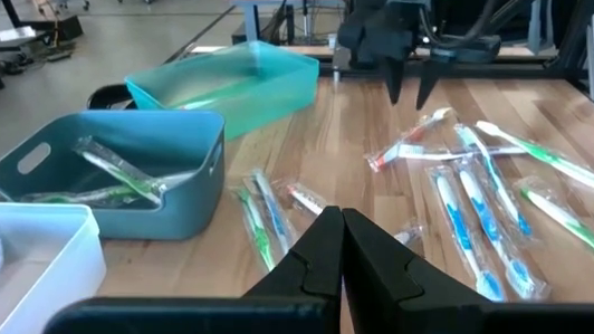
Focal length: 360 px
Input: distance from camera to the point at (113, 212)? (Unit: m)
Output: 0.328 m
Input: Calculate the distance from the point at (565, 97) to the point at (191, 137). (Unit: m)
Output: 0.596 m
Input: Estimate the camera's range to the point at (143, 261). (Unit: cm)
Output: 34.2 cm
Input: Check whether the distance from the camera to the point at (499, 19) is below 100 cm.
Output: yes
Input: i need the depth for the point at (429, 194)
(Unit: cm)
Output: 40.0 cm
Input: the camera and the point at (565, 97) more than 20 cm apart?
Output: yes
